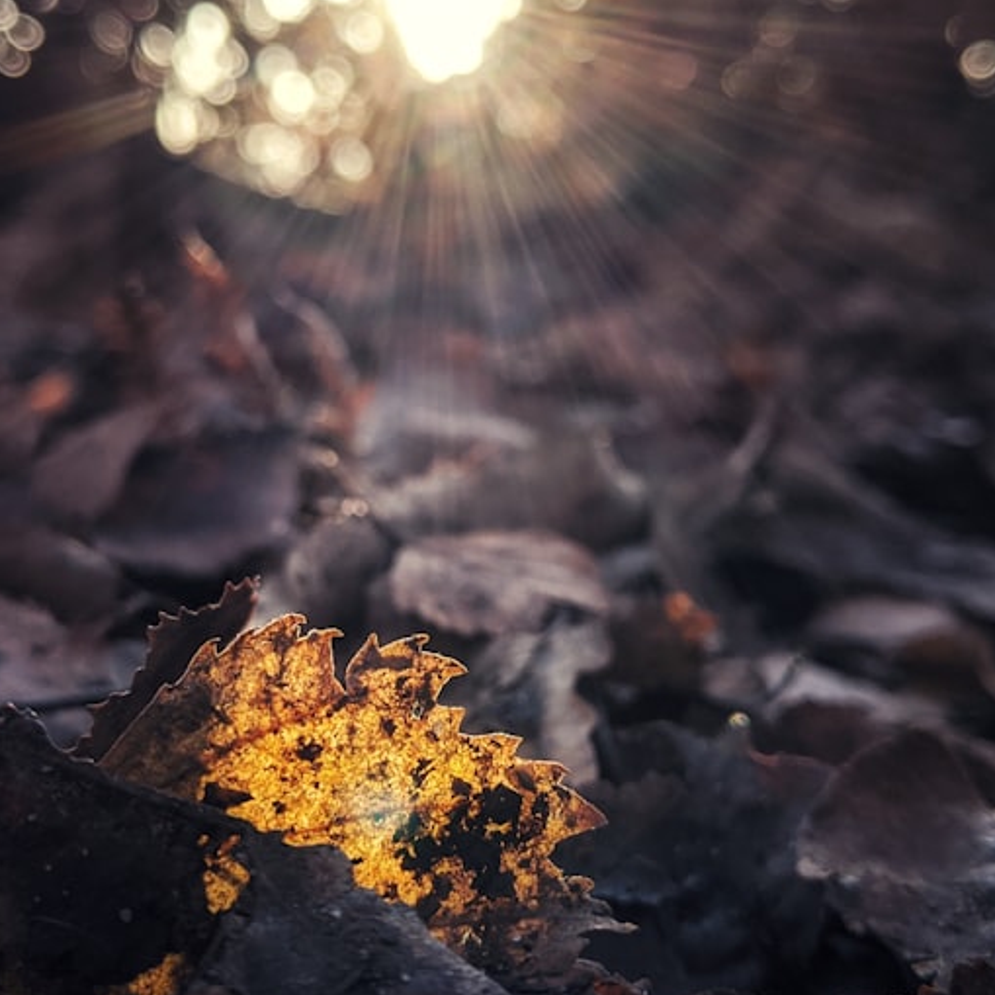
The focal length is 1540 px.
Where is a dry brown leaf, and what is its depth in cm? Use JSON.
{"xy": [366, 775], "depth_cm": 16.7}
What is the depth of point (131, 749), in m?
0.165
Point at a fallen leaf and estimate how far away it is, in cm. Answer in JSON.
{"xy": [217, 960], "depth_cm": 15.1}
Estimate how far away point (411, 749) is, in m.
0.169
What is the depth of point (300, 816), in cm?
16.4
